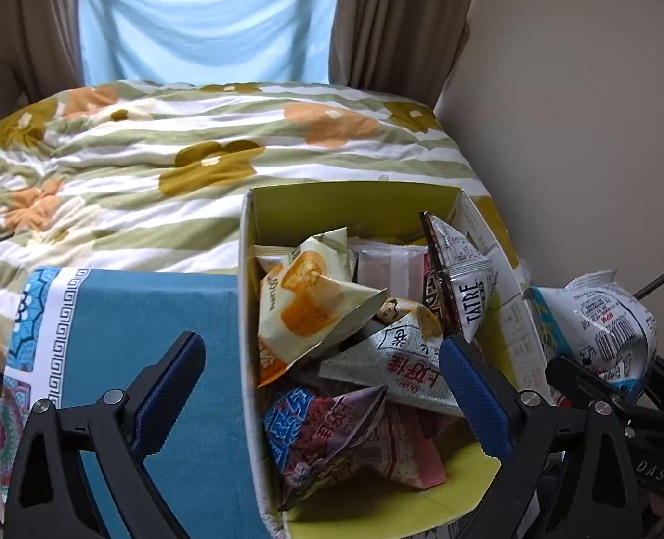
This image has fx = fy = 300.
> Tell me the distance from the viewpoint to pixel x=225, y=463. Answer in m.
0.239 m
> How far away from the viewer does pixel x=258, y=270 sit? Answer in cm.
25.3 cm
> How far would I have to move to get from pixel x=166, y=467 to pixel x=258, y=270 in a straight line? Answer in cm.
23.6 cm
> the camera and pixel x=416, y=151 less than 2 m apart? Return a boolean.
True
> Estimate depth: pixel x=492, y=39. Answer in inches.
27.8 in
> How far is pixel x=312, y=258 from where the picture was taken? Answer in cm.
19.4 cm
